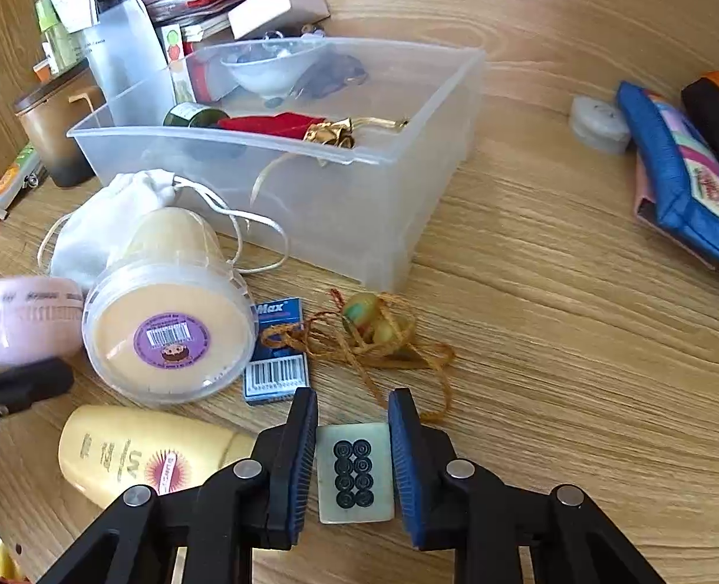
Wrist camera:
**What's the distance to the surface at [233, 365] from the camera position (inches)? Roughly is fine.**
5 in

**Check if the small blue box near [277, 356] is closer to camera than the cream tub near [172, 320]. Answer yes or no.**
No

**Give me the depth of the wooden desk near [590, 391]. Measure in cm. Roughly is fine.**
14 cm

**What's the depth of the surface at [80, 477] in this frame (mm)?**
95 mm

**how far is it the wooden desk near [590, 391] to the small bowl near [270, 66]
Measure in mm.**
329 mm

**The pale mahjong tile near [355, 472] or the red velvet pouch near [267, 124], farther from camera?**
The red velvet pouch

